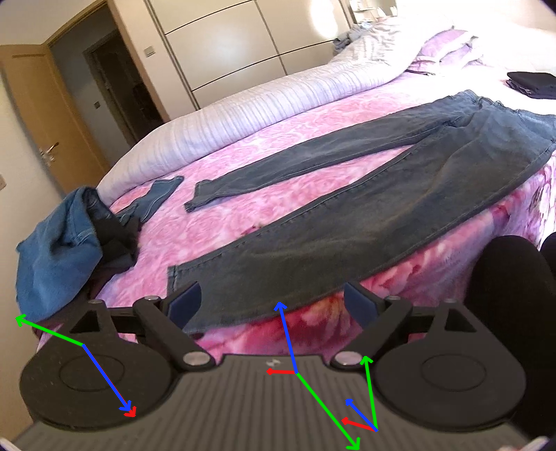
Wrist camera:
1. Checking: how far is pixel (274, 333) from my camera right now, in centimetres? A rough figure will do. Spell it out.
Twenty-five centimetres.
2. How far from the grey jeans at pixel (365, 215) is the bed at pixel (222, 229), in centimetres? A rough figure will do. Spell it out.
Twenty-four centimetres.
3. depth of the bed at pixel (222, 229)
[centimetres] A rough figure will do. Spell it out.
Forty-four centimetres.
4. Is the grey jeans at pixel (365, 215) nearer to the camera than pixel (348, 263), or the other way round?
Pixel (348, 263).
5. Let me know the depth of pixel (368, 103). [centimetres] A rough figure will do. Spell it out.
Seventy-seven centimetres.
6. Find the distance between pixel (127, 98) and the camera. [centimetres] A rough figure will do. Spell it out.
One hundred ninety-nine centimetres.
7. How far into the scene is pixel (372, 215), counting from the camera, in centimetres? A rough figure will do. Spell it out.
Thirty-three centimetres.
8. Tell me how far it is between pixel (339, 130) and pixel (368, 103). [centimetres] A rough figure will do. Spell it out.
Twenty-seven centimetres.
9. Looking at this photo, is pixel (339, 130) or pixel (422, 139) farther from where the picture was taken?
Pixel (339, 130).
